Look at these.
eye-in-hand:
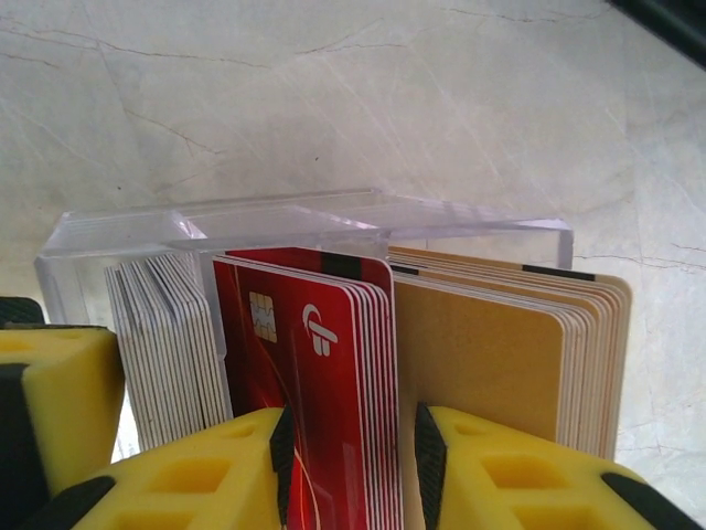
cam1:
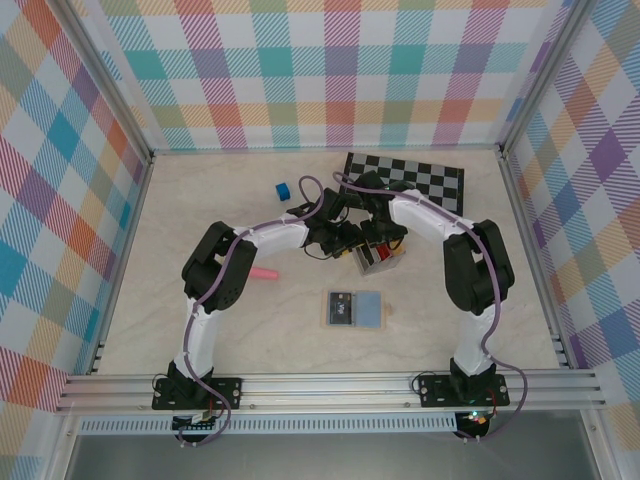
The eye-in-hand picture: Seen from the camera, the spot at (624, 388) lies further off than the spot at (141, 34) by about 5.2 cm.
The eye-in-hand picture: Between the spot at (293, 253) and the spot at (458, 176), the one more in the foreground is the spot at (293, 253).
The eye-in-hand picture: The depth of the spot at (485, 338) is 7.5 cm.
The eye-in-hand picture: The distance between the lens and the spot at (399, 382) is 8.9 cm.
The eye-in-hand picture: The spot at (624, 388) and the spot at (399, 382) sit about 12.6 cm from each other.
